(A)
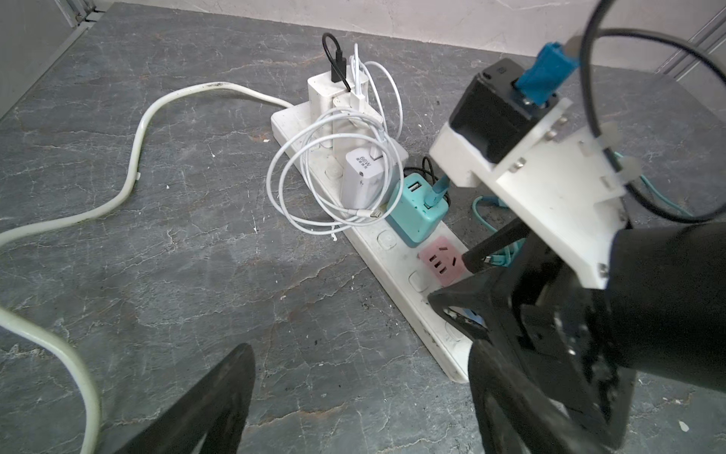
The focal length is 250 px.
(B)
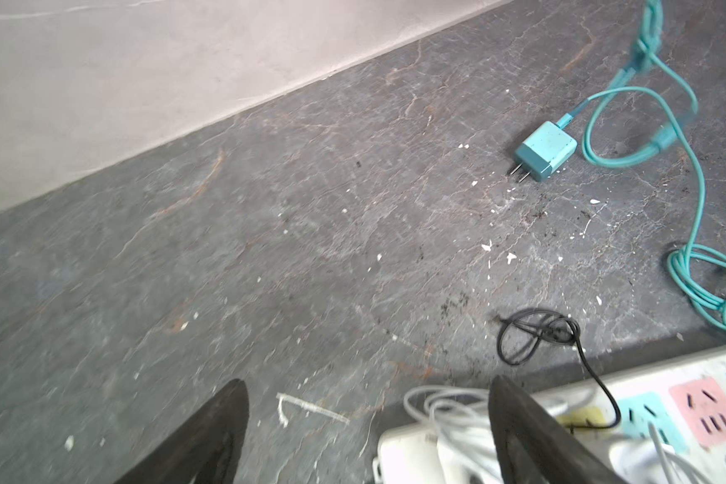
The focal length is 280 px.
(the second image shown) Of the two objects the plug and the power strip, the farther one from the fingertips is the plug.
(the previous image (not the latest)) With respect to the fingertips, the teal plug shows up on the right side of the frame.
